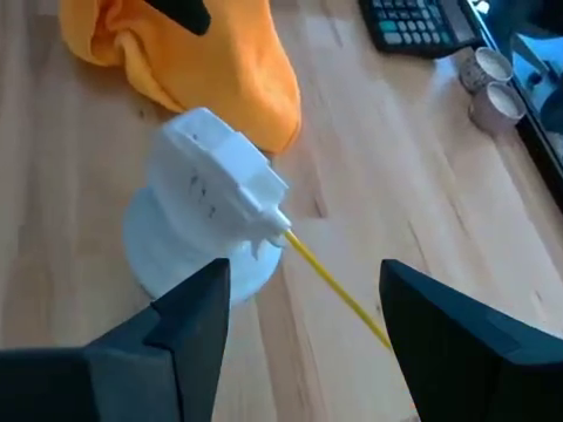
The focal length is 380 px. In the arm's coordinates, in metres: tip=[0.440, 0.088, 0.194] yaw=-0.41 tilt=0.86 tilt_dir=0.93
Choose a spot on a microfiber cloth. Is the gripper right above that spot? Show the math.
Microfiber cloth: pixel (222, 70)
Spot straight below the gripper: (220, 356)
Error right in the picture ≈ -0.023 m
Error up in the picture ≈ 0.223 m
Picture right, in the arm's axes = (cos(yaw), sin(yaw)) = (cos(-0.41), sin(-0.41)) = (0.917, -0.399)
Picture up, in the arm's axes = (-sin(yaw), cos(yaw)) = (0.399, 0.917)
Move = error right * picture right + error up * picture up = -0.023 * (0.917, -0.399) + 0.223 * (0.399, 0.917) = (0.068, 0.214) m
Target = tip + move = (0.440, 0.088) + (0.068, 0.214) = (0.508, 0.302) m
Length of the move = sqrt(0.068^2 + 0.214^2) = 0.225 m
Lined up (within 0.02 m)? 0.225 >= 0.02, so no
